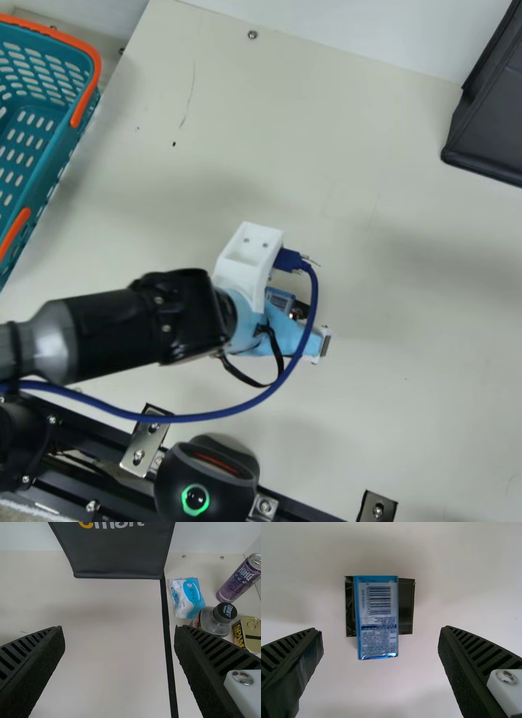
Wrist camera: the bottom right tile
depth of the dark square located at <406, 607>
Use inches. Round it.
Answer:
About 7 inches.
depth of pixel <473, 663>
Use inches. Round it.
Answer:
About 3 inches.
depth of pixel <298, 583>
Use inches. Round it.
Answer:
About 6 inches.
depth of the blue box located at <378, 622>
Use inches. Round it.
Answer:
About 6 inches.
